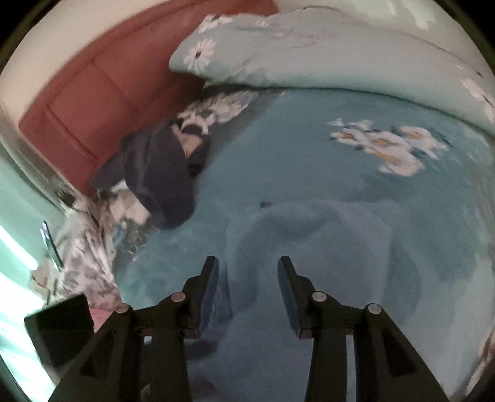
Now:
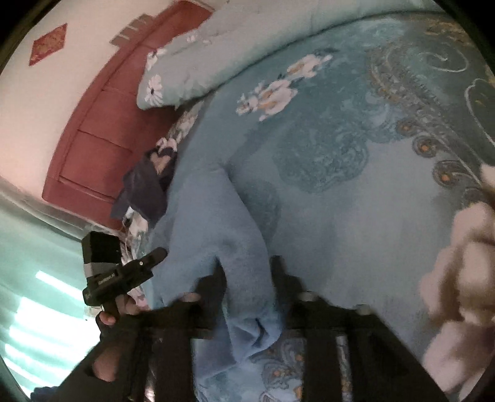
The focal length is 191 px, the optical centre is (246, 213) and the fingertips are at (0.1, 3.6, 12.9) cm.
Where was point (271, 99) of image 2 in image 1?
[391, 152]
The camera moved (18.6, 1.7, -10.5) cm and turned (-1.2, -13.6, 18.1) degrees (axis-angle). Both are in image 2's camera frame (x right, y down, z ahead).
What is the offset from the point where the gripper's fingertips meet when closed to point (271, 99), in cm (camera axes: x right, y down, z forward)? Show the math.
Same point in image 1: (391, 152)
Lens distortion: too large to triangulate
Depth ≈ 26.7 cm
Right of the camera ≈ 4.2 cm
Down from the camera ≈ -18.6 cm
Offset = (right, down, depth) - fingertips = (4.2, -18.6, 26.7) - (0.1, 3.6, 12.9) = (4.1, -22.2, 13.8) cm
Between the fingers? no
